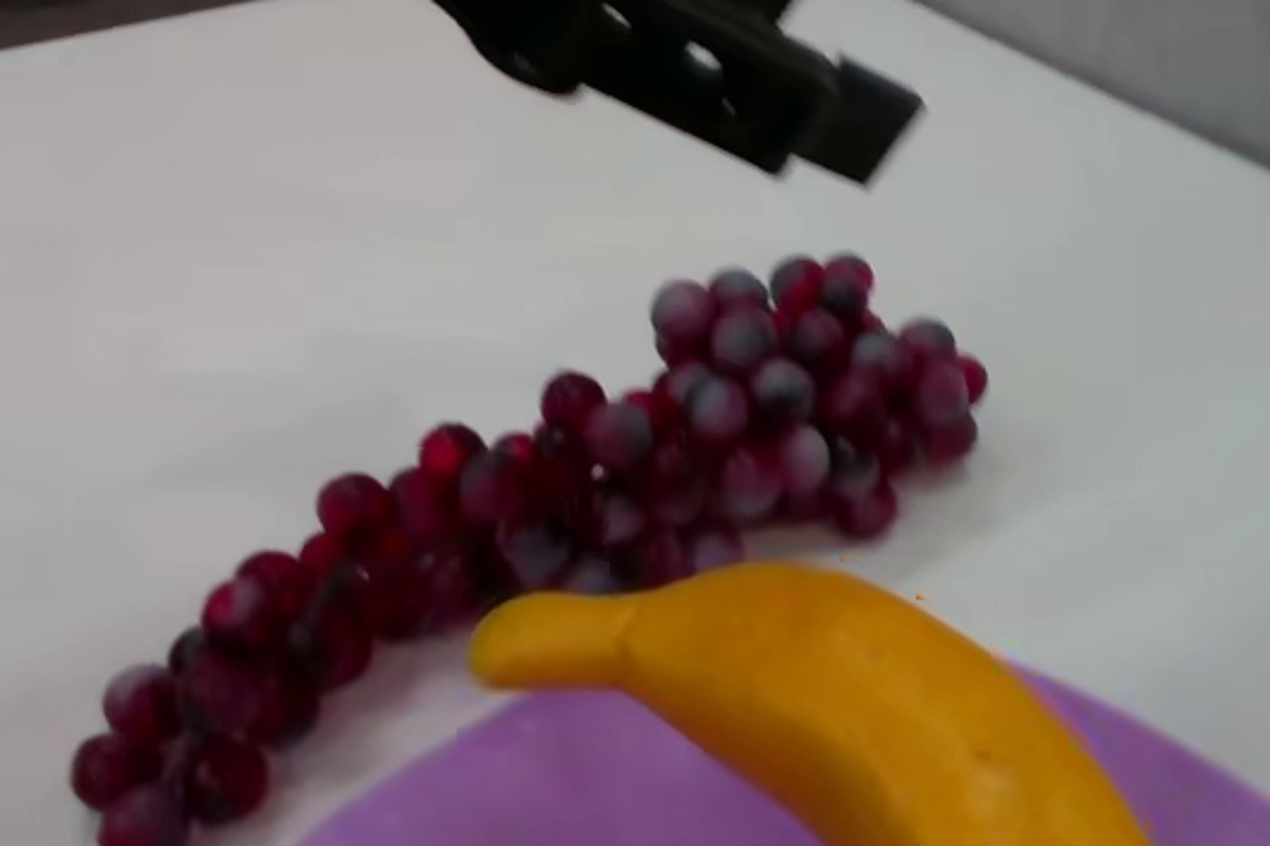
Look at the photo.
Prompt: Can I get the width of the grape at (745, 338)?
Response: 0.020 m

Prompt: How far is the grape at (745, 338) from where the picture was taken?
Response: 0.413 m

